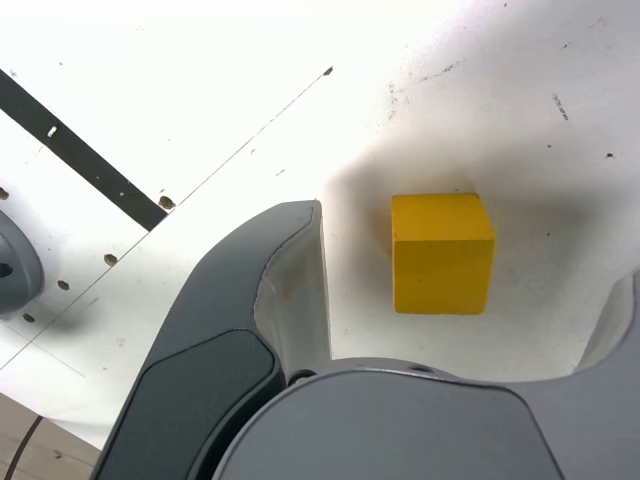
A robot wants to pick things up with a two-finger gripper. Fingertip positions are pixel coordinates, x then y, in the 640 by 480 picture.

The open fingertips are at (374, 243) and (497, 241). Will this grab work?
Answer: Yes

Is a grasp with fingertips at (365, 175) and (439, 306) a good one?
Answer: Yes

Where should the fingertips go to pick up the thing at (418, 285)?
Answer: [[369, 240], [502, 241]]

